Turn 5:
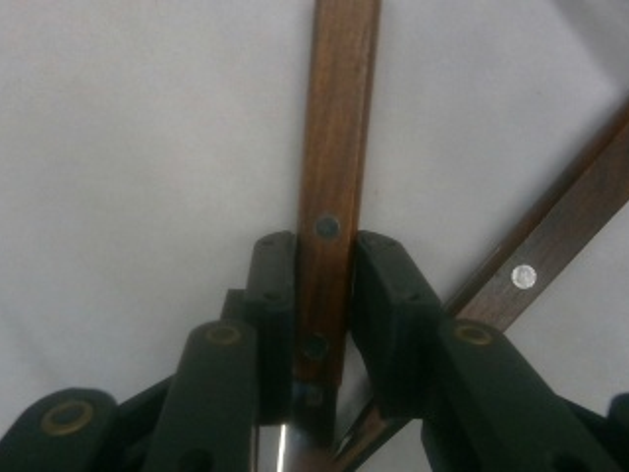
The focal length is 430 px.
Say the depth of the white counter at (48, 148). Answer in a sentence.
The white counter at (48, 148) appears at a camera distance of 10.7 centimeters.
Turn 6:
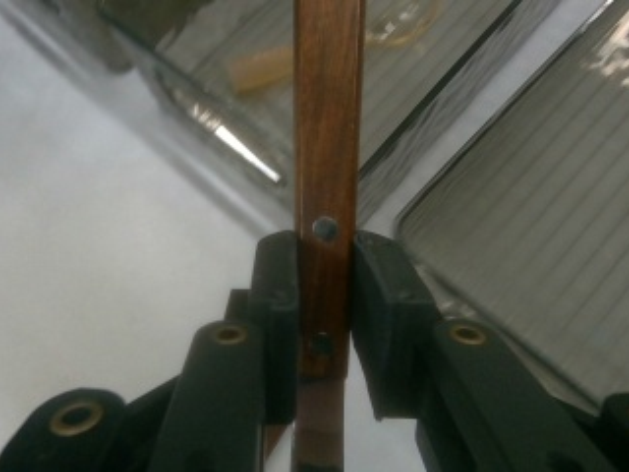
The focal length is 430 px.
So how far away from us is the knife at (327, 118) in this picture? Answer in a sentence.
The knife at (327, 118) appears at a camera distance of 8.0 centimeters.
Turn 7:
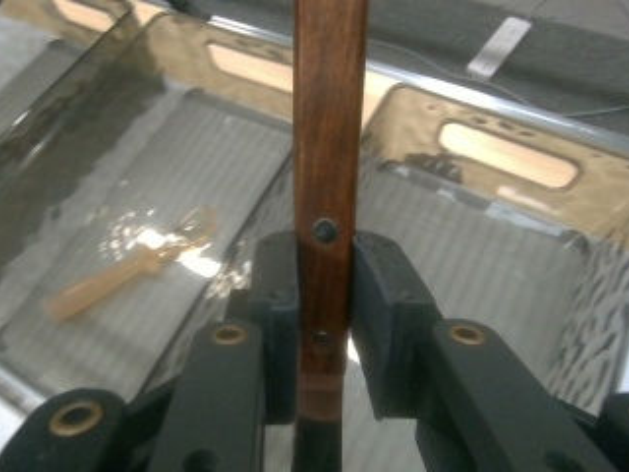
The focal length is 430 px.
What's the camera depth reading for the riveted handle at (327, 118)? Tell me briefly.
The depth of the riveted handle at (327, 118) is 7.9 centimeters.
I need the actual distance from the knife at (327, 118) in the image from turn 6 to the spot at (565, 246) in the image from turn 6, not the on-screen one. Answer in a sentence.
Taking depth into account, the knife at (327, 118) in the image from turn 6 and the spot at (565, 246) in the image from turn 6 are 19.3 centimeters apart.
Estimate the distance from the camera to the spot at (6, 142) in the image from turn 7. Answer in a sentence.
The estimated depth of the spot at (6, 142) in the image from turn 7 from the camera is 26.5 centimeters.
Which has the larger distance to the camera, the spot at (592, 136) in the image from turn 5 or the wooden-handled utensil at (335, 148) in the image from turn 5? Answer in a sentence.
Of the spot at (592, 136) in the image from turn 5 and the wooden-handled utensil at (335, 148) in the image from turn 5, the one sitting further away is the spot at (592, 136) in the image from turn 5.
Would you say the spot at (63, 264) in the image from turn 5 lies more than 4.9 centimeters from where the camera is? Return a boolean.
True
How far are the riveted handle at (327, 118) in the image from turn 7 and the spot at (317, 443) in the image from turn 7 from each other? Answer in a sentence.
The distance from the riveted handle at (327, 118) in the image from turn 7 to the spot at (317, 443) in the image from turn 7 is 6.6 centimeters.
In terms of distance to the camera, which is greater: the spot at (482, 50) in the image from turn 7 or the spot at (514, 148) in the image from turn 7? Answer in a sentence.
Given the spot at (482, 50) in the image from turn 7 and the spot at (514, 148) in the image from turn 7, the farther one from the lens is the spot at (482, 50) in the image from turn 7.
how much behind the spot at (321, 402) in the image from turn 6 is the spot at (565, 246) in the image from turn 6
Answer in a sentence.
How much farther the spot at (565, 246) in the image from turn 6 is than the spot at (321, 402) in the image from turn 6 from the camera: 13.5 centimeters.
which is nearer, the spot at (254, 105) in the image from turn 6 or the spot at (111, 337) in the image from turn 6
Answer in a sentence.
Of the spot at (254, 105) in the image from turn 6 and the spot at (111, 337) in the image from turn 6, the camera is closer to the spot at (111, 337) in the image from turn 6.
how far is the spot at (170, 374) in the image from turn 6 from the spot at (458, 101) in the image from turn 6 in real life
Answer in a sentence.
The estimated distance from the spot at (170, 374) in the image from turn 6 to the spot at (458, 101) in the image from turn 6 is 19.9 centimeters.
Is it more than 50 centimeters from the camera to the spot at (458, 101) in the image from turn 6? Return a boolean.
False
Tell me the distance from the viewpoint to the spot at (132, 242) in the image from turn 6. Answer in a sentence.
Looking through the camera, the spot at (132, 242) in the image from turn 6 is about 23.4 centimeters away.
